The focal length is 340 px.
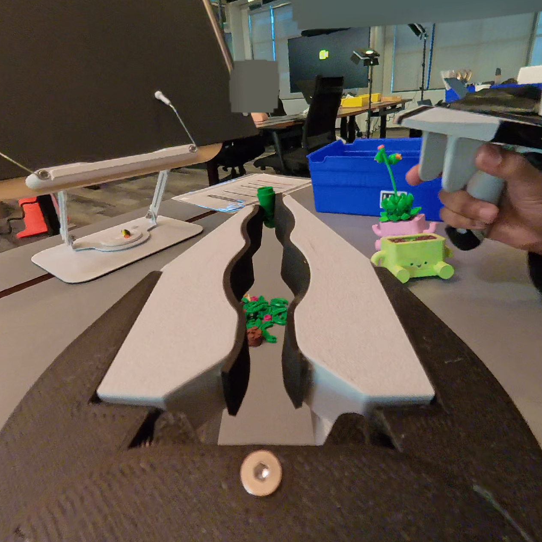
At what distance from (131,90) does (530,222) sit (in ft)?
1.57

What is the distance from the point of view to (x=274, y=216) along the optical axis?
12.5cm

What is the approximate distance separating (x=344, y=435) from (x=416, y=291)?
1.115ft

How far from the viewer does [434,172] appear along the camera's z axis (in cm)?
28.9

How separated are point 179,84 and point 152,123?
8.2 centimetres

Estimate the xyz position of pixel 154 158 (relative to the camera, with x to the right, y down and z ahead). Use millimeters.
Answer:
(-153, -151, 438)

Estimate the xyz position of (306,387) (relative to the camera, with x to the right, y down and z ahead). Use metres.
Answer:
(0.007, 0.023, 0.074)

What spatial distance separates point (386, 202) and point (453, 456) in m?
0.39

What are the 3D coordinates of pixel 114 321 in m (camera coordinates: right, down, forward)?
(-0.036, 0.011, 0.081)

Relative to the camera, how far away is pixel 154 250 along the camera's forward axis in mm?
508

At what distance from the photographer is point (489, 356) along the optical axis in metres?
0.28

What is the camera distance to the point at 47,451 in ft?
0.19

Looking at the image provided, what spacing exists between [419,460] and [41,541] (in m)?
0.05

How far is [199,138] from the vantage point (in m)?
0.50

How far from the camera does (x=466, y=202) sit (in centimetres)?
29.4

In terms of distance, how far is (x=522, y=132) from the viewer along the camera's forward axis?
9.22 inches

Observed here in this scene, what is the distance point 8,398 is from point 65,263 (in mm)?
251

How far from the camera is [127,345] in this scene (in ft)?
0.25
